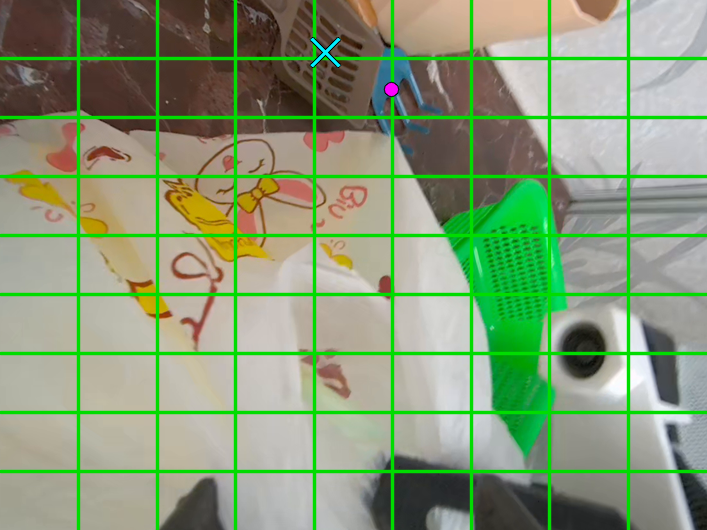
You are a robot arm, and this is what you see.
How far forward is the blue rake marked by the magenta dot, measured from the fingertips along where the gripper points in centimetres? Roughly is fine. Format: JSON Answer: {"value_cm": 40}
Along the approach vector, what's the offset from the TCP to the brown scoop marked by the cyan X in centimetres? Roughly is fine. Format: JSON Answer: {"value_cm": 36}
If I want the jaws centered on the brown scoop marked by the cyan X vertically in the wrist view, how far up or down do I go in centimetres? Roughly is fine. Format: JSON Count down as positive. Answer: {"down_cm": -6}
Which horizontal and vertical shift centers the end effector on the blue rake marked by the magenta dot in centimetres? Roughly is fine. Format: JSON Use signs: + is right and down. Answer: {"right_cm": 5, "down_cm": -3}
